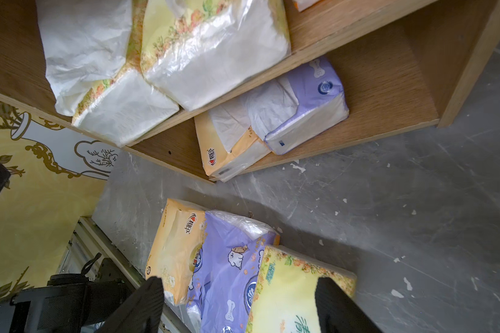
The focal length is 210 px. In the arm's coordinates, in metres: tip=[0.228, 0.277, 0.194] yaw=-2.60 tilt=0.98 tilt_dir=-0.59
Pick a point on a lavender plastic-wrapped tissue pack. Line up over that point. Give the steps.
Lavender plastic-wrapped tissue pack: at (228, 258)
Where the gripper would land: (311, 273)
Gap right in the picture ≈ -0.099 m
Gap up in the picture ≈ 0.012 m
Picture right, in the arm's axes = (cos(yaw), sin(yaw)) = (cos(-2.60), sin(-2.60)) = (-0.857, -0.516)
Picture up, in the arm's axes = (-sin(yaw), cos(yaw)) = (0.516, -0.857)
Move = gap right · picture right + gap up · picture up = -0.099 · (-0.857, -0.516) + 0.012 · (0.516, -0.857) = (0.091, 0.041) m
New position = tip + move = (0.228, 0.277) + (0.091, 0.041) = (0.319, 0.318) m
Distance to move = √(0.091² + 0.041²) = 0.100 m
Lined up to begin with (within 0.02 m)? 0.100 ≥ 0.02, so no
